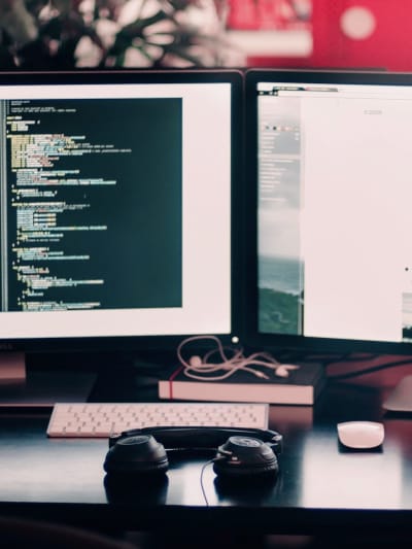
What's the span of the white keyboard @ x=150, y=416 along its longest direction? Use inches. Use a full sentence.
In real life, the white keyboard @ x=150, y=416 is about 10.8 inches long.
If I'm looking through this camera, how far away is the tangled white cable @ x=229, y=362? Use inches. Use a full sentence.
The camera sees the tangled white cable @ x=229, y=362 at a depth of 80.5 inches.
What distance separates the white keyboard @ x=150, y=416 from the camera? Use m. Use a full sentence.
From where the picture was taken, the white keyboard @ x=150, y=416 is about 1.865 meters away.
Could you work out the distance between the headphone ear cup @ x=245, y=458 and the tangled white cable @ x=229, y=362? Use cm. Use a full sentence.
The actual distance between the headphone ear cup @ x=245, y=458 and the tangled white cable @ x=229, y=362 is close to 37.2 centimeters.
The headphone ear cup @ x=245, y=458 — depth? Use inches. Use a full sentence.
The distance between the lens and the headphone ear cup @ x=245, y=458 is 66.3 inches.
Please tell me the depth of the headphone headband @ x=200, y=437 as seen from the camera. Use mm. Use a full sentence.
The range from the camera to the headphone headband @ x=200, y=437 is 1773 millimeters.
